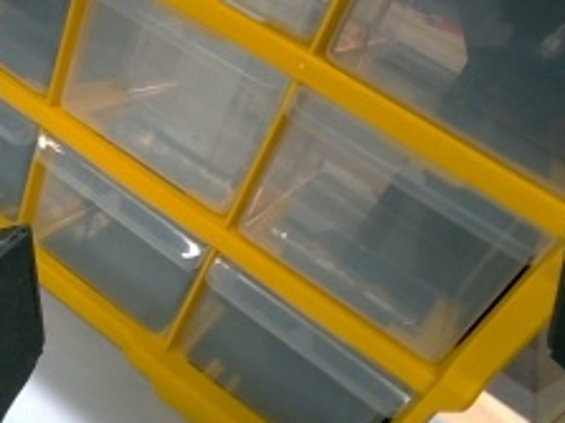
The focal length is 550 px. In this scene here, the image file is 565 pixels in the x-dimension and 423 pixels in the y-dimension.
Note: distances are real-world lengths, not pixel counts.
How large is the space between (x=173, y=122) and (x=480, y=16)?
144 millimetres

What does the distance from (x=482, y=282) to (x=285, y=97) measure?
0.11 meters

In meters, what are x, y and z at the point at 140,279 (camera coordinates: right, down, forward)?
(-0.082, 0.040, 0.314)

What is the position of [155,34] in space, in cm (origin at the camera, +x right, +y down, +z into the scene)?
(-5.7, -8.0, 24.5)

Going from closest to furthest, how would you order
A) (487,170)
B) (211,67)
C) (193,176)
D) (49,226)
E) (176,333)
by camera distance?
(487,170) < (211,67) < (193,176) < (176,333) < (49,226)

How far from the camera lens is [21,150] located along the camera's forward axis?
0.32m

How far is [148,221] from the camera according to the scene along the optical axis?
283 mm

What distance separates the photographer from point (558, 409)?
1480 millimetres

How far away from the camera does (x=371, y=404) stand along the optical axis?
261 mm

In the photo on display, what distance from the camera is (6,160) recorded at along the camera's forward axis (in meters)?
0.33

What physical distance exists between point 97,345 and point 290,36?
217 millimetres

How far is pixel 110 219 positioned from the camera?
31.0cm

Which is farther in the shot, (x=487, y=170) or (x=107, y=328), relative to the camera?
(x=107, y=328)

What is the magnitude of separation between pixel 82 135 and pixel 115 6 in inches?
2.87

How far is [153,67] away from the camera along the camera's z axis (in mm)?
262

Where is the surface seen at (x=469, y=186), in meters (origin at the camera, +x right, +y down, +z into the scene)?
(0.071, -0.010, 0.216)

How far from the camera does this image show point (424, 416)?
25.2 cm

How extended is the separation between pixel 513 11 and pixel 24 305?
0.18 meters

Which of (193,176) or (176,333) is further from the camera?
(176,333)

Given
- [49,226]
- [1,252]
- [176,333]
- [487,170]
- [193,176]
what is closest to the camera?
[1,252]

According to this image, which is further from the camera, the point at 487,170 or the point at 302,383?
the point at 302,383

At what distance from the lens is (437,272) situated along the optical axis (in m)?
0.24

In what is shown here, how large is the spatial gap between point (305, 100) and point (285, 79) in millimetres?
12
